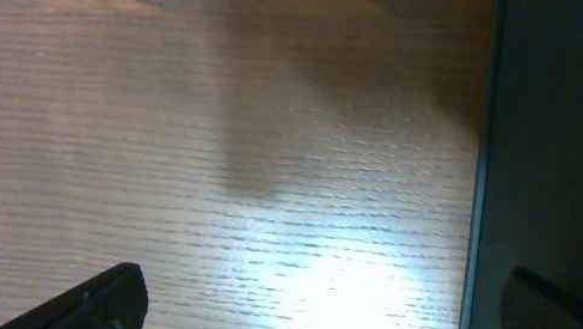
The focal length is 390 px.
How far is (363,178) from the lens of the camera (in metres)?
0.147

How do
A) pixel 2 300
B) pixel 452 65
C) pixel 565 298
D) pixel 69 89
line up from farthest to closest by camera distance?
pixel 2 300, pixel 69 89, pixel 452 65, pixel 565 298

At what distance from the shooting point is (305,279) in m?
0.159

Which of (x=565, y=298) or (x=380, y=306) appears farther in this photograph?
(x=380, y=306)

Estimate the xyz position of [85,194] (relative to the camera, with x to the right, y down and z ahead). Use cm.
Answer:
(-8.3, 1.2, 16.3)

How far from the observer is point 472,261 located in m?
0.145

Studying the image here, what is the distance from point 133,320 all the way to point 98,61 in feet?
0.327

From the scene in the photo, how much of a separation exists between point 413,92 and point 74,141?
13.3cm

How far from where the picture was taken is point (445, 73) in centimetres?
13.5

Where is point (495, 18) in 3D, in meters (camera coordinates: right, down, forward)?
(0.071, -0.051, 0.127)

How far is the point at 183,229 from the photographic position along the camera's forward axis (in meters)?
0.161

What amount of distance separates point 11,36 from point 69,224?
0.076 meters

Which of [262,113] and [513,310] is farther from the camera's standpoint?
[262,113]

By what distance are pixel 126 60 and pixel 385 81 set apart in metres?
0.097

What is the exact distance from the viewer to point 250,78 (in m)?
0.144

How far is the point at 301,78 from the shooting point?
14.2 cm

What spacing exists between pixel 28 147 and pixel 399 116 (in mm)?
147

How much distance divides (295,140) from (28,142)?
10.7 centimetres

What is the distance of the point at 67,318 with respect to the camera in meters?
0.073

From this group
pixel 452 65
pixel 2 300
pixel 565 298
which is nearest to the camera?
pixel 565 298

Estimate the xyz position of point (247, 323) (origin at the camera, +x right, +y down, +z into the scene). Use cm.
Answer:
(-1.8, 6.6, 16.6)

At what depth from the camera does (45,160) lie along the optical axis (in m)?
0.162

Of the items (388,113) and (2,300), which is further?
(2,300)
